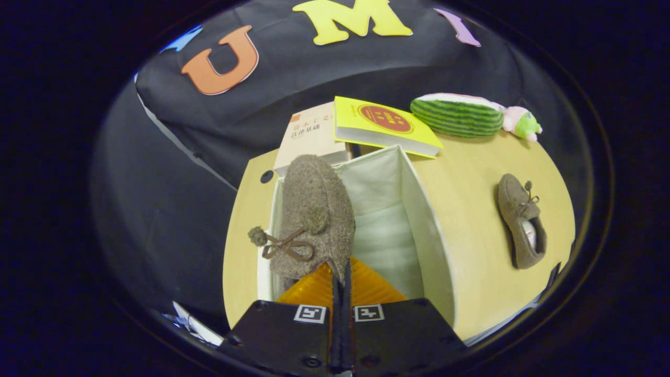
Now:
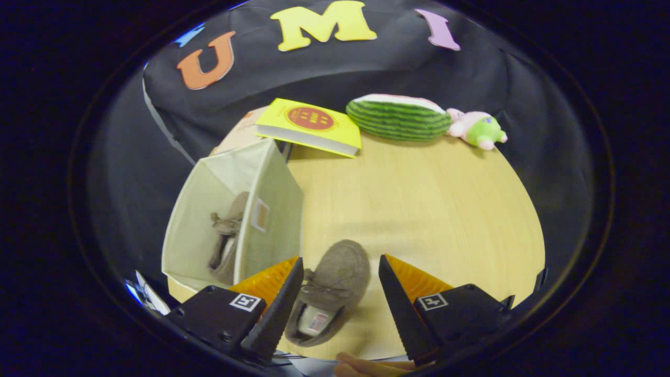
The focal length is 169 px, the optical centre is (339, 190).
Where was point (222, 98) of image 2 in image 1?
[250, 102]
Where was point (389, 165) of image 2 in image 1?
[470, 164]
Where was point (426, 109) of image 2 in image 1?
[491, 109]
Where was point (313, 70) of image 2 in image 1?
[359, 66]
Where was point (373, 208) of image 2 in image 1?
[476, 208]
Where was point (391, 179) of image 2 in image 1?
[478, 178]
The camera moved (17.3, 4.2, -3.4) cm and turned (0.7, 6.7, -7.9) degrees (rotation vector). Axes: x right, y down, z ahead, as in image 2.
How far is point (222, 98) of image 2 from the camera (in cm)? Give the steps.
Same point in image 1: (250, 102)
Lens distortion: too large to triangulate
Depth by eye ≈ 47.2 cm
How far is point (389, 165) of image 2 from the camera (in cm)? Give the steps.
Same point in image 1: (470, 164)
Lens distortion: too large to triangulate
Depth by eye ≈ 39.1 cm
